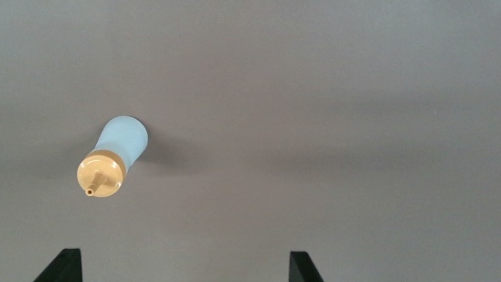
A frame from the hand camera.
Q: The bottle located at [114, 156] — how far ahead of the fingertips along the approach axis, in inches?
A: 10.0
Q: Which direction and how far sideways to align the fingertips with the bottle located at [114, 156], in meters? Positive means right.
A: -0.101
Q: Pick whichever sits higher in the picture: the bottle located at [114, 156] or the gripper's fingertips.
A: the bottle located at [114, 156]
